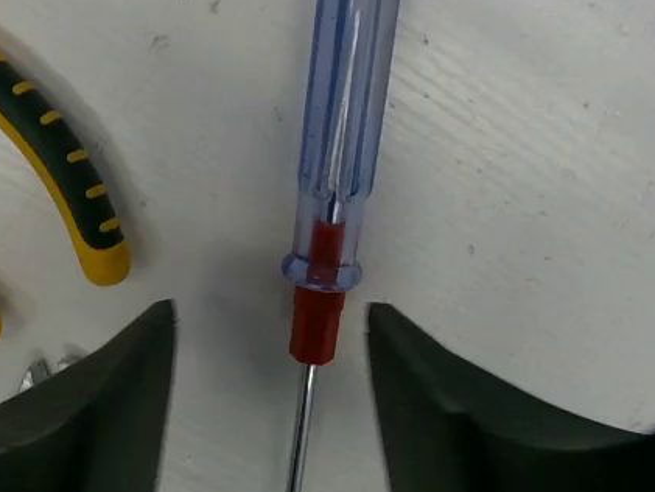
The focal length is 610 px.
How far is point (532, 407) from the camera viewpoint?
87 mm

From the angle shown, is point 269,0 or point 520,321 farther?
point 520,321

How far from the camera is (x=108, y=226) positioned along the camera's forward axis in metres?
0.145

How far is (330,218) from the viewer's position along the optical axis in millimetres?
150

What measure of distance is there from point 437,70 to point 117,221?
0.088 metres

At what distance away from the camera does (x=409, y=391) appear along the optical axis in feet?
0.330

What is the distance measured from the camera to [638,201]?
168mm

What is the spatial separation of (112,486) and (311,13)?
0.367 feet

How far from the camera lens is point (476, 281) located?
17.1 cm

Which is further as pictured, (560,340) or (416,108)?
(560,340)

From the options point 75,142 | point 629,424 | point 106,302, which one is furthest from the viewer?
point 629,424

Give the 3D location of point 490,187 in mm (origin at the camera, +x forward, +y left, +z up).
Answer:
(163, -42, 15)

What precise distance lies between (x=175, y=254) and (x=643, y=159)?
0.125m

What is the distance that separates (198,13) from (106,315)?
8.4 centimetres

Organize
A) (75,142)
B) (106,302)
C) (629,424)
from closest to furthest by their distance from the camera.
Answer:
(75,142) < (106,302) < (629,424)

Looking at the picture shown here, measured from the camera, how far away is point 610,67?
0.511ft

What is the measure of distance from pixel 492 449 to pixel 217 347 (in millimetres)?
116

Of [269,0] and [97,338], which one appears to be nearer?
[269,0]

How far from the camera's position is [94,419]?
7.9 centimetres

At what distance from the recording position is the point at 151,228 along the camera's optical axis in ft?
0.521

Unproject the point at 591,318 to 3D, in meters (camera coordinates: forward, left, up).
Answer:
(0.177, -0.073, -0.020)

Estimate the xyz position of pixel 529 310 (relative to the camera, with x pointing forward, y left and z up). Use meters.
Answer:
(0.175, -0.056, -0.018)

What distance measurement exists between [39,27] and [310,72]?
6.7 centimetres
